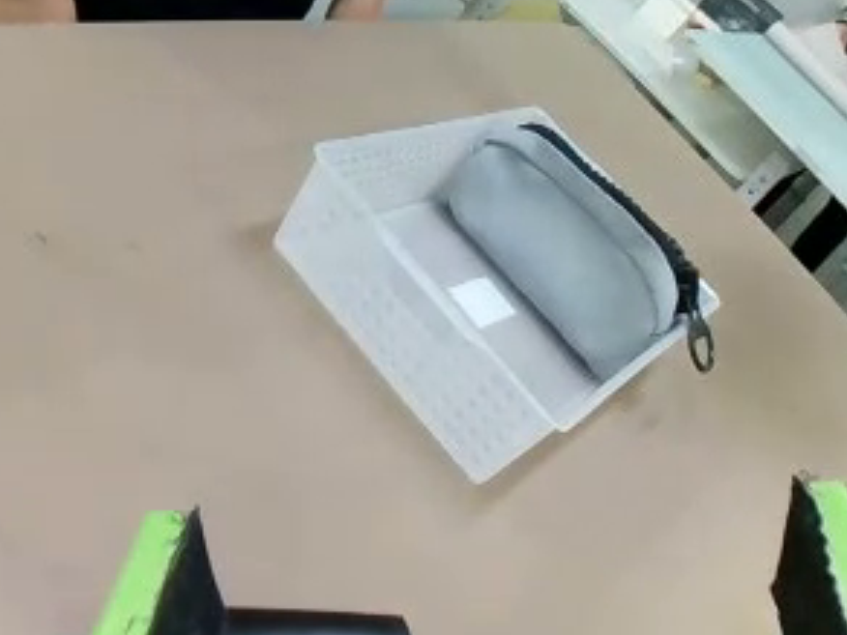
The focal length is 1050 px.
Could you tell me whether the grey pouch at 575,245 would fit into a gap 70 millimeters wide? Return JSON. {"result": false}
